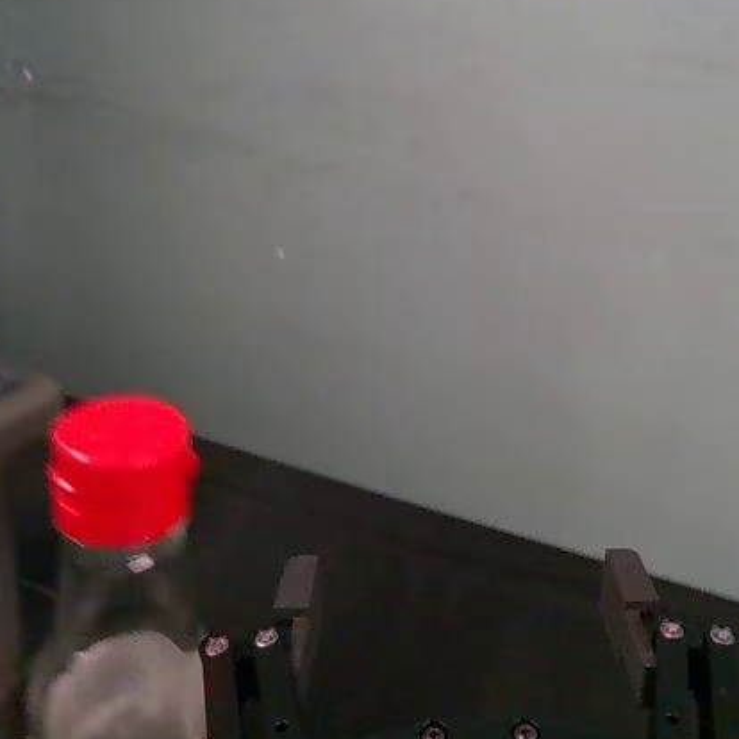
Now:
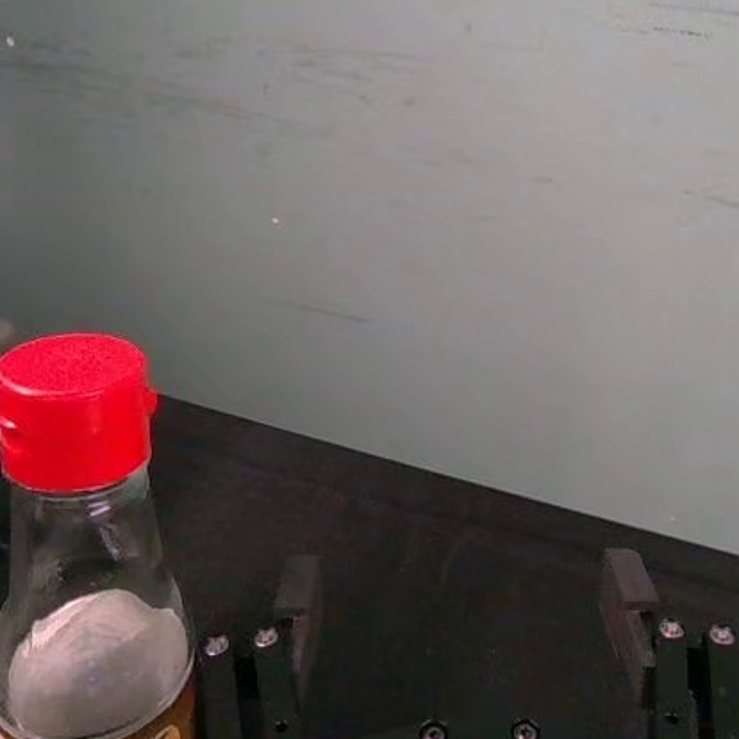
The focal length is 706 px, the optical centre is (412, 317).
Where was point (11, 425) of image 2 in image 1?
[71, 489]
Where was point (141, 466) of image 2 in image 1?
[181, 524]
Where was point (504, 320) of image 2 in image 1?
[503, 355]
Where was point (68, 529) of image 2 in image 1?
[113, 580]
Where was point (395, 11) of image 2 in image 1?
[403, 56]
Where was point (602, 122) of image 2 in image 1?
[602, 166]
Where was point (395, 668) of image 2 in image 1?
[398, 705]
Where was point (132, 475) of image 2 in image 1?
[173, 533]
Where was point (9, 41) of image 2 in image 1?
[27, 74]
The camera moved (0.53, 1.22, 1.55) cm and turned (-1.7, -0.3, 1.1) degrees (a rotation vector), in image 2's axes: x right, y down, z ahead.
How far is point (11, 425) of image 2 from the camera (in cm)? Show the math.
In image 1: (71, 489)
Lens distortion: small
Corrected for the turn = (71, 489) rotated by (1.7, 0.3, -1.1) degrees = (81, 473)
Parallax in x = 81 - 11 = 70 px
Pixels from centre = 81 - 412 = -331 px
Depth = (focal length × move right - pixels from centre × move ahead) / parallax = (706 × 0.53 - (-331) × 1.55) / 70 = (374.18 - (-513.05)) / 70 = 887.23 / 70 = 12.7 cm
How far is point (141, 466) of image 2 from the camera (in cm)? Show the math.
In image 1: (181, 524)
Lens distortion: small
Corrected for the turn = (181, 524) rotated by (1.7, 0.3, -1.1) degrees = (191, 505)
Parallax in x = 191 - 141 = 50 px
Pixels from centre = 191 - 412 = -221 px
Depth = (focal length × move right - pixels from centre × move ahead) / parallax = (706 × 0.53 - (-221) × 1.55) / 50 = (374.18 - (-342.55)) / 50 = 716.73 / 50 = 14.3 cm
